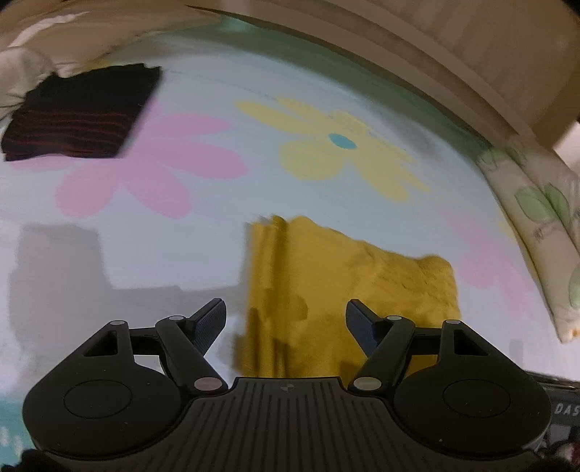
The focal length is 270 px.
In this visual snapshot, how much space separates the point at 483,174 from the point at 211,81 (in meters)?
0.77

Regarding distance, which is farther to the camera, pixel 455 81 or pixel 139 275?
pixel 455 81

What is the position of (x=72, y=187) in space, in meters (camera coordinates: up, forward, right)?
(0.056, 0.195, -0.209)

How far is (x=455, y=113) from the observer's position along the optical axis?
0.82m

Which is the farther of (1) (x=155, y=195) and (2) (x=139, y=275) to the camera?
(1) (x=155, y=195)

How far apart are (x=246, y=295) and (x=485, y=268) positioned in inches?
15.66

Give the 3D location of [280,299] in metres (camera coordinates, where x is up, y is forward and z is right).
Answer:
(-0.042, 0.207, -0.007)

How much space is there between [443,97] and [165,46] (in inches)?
36.76

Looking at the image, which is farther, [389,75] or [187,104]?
[389,75]

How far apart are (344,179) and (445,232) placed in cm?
18.5

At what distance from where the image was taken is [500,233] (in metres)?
0.47

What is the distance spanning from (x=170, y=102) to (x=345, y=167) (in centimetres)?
26.8

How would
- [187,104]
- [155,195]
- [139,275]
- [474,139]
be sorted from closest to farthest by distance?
[139,275] → [155,195] → [187,104] → [474,139]

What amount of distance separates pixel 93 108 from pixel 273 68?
1.321ft

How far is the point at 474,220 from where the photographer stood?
1.457ft

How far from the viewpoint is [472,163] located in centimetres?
66.4

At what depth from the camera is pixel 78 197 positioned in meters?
0.19

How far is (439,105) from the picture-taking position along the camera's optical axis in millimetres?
816

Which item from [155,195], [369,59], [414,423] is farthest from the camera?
[369,59]

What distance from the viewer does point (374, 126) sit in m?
0.50

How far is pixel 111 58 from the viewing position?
338 mm

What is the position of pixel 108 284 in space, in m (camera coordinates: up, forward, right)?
(-0.029, 0.167, -0.134)

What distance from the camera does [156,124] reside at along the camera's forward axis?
282 mm
